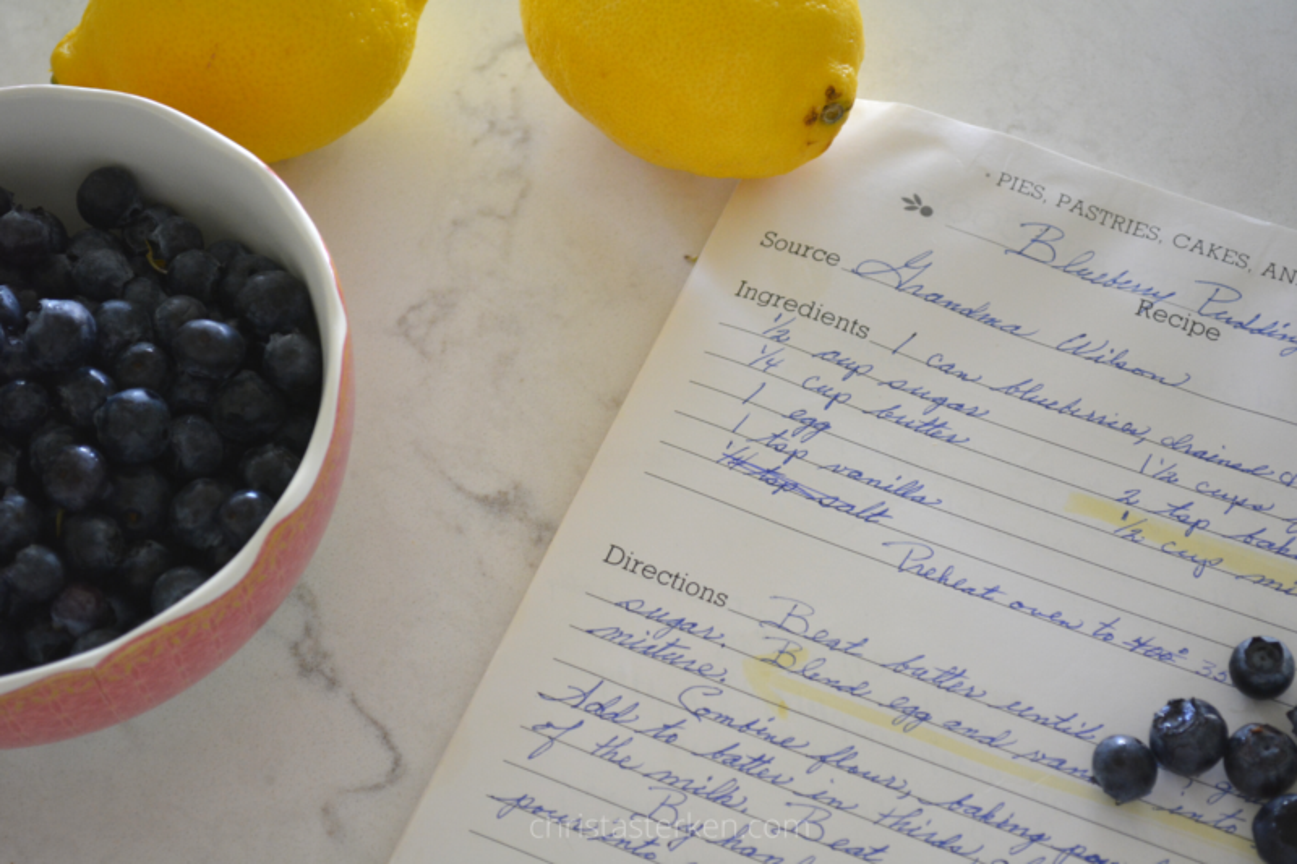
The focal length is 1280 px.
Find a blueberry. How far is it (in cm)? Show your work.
Location: (1187, 736)
Endpoints: (1153, 715), (1221, 756)
Apparent size = √((1221 - 1153)² + (756 - 715)²) = 79 px
Real size ≈ 1.4 cm
Distance = focal length × real size / apparent size = 1280 × 1.4 / 79 = 22.7 cm
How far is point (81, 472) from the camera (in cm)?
19.6
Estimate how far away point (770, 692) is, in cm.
23.0
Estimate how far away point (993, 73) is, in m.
0.284
